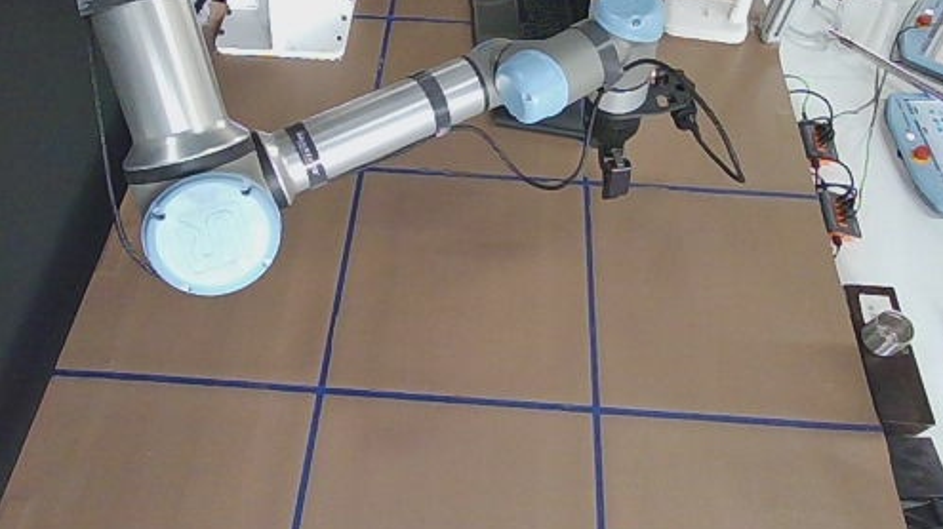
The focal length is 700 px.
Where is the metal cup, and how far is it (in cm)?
(890, 332), 108.8 cm
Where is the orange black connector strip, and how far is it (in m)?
(841, 208), 1.284 m
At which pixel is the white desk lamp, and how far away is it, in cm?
(688, 18), 145.0 cm
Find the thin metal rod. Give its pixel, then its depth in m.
(909, 73), 1.515 m
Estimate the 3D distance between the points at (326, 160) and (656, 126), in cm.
73.9
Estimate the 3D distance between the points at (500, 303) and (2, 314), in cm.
75.4
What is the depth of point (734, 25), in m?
1.436
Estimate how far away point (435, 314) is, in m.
1.090
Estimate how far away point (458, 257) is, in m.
1.152
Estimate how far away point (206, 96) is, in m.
0.623
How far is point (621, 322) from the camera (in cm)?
108.6
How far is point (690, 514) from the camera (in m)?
0.929
